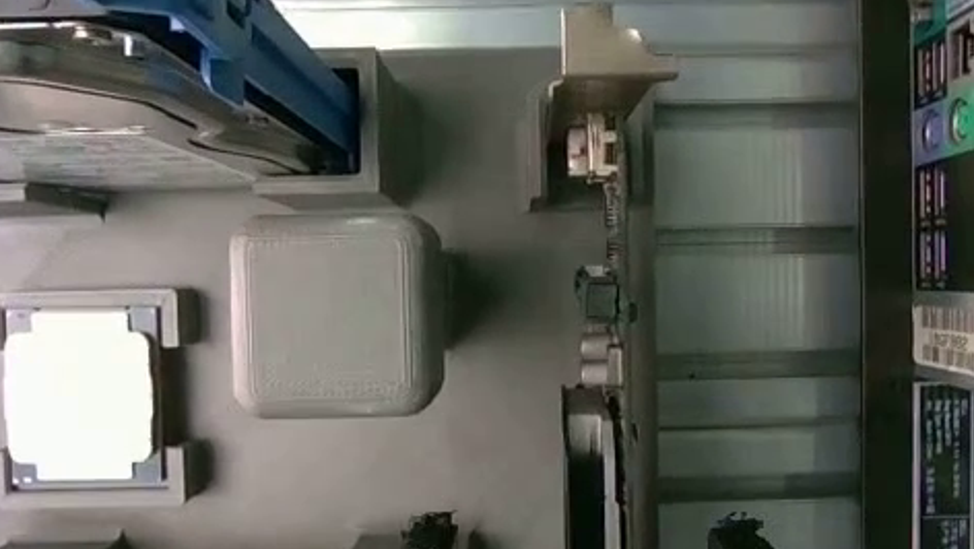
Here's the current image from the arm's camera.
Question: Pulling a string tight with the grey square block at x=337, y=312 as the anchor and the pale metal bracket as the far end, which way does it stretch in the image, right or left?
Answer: right

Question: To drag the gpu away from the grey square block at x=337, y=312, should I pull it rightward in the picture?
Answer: yes

